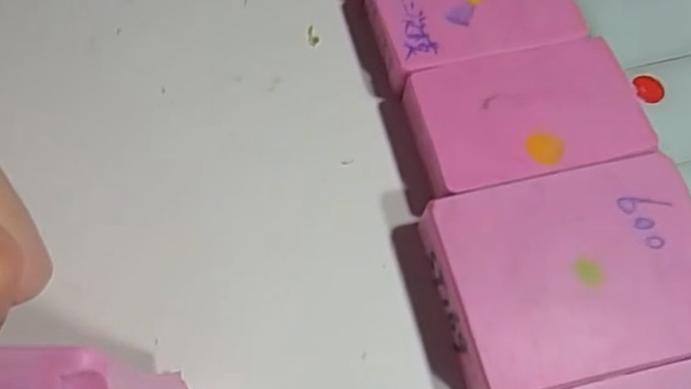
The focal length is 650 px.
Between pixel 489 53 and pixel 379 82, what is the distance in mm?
38

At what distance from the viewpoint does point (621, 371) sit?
0.573 feet

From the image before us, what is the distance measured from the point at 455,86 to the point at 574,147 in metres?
0.040

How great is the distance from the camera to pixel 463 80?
20.7 centimetres

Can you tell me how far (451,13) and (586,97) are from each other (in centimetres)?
5.2

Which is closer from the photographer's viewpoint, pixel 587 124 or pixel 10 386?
pixel 10 386

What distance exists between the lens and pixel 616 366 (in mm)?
175

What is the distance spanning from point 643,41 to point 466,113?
0.080 m

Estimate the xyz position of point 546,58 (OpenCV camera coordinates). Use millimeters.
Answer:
(65, -44, 212)

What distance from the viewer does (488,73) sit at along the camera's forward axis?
20.9 cm

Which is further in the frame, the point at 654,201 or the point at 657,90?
the point at 657,90

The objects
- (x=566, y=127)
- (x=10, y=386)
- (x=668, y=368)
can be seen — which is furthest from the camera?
(x=566, y=127)

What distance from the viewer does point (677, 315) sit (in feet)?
0.593

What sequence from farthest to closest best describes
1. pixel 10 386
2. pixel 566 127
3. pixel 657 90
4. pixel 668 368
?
pixel 657 90 → pixel 566 127 → pixel 668 368 → pixel 10 386

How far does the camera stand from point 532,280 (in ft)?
0.592

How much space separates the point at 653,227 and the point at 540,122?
0.044 m

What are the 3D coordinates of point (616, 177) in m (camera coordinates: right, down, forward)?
(0.079, -0.005, 0.194)

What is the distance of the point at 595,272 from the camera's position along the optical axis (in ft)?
0.599

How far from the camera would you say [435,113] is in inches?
7.99

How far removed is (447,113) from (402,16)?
0.130 feet

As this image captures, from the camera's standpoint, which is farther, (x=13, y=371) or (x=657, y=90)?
(x=657, y=90)

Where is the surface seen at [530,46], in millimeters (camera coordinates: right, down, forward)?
(60, -49, 214)

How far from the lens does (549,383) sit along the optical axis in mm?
172
